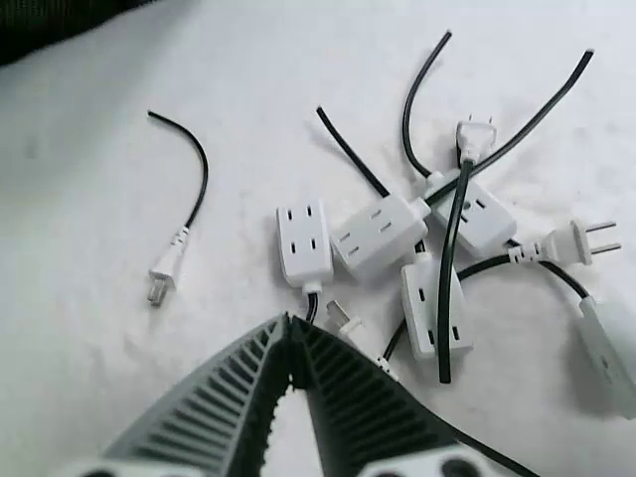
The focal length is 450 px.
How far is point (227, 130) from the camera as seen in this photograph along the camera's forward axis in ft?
0.947

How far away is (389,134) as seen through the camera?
10.48 inches

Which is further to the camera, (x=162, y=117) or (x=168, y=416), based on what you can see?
(x=162, y=117)

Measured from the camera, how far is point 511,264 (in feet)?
0.760

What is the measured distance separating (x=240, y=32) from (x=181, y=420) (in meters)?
0.287

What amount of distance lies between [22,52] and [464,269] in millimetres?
350

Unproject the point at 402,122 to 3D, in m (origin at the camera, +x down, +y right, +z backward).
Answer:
(-0.065, 0.056, -0.266)

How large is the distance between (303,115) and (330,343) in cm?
20.0

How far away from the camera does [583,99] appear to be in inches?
10.06

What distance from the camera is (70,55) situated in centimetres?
33.2

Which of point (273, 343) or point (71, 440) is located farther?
point (71, 440)

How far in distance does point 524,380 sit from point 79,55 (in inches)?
13.89

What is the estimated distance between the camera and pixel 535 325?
22.1 centimetres

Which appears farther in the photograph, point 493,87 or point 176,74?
point 176,74

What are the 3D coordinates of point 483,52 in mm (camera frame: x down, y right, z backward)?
(-110, 106, -276)

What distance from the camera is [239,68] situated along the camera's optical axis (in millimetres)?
303

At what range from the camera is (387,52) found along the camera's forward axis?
28.7 centimetres

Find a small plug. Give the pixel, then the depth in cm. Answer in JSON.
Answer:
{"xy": [342, 315], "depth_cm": 23.4}
